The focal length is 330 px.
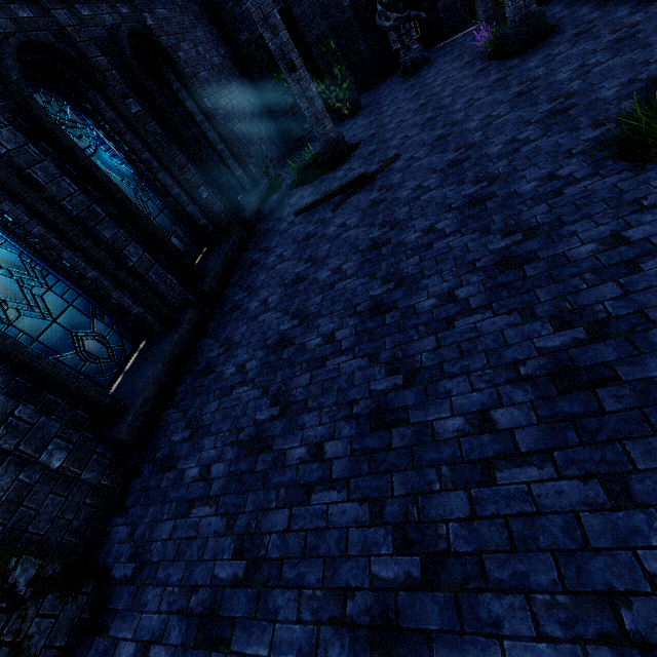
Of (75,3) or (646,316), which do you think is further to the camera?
(75,3)

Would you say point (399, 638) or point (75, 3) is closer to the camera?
point (399, 638)

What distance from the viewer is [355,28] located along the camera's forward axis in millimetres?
13055

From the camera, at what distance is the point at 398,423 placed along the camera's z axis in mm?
2889

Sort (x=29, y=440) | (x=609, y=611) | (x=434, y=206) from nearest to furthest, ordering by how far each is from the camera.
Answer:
(x=609, y=611) < (x=29, y=440) < (x=434, y=206)

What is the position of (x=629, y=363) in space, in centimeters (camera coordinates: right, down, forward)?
(208, 24, 227)

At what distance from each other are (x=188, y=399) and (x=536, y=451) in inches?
177

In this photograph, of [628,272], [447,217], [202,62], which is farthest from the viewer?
[202,62]

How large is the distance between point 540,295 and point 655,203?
1.35 metres

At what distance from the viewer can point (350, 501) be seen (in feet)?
8.69

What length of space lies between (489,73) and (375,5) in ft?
28.4

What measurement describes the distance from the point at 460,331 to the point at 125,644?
409 centimetres

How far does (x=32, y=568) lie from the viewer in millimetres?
2982

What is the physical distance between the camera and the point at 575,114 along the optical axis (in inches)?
184

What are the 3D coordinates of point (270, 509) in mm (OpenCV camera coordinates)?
(-527, 1645, 2982)

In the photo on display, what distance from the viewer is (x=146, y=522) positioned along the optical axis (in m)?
3.71

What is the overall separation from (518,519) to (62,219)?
5.93 meters

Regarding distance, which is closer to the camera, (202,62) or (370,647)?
(370,647)

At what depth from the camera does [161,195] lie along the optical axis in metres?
7.01

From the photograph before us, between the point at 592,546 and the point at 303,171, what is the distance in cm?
1017

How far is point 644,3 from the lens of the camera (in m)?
5.91

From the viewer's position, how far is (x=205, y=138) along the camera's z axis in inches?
355

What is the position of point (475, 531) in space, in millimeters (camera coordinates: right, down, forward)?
(941, 1295, 2098)
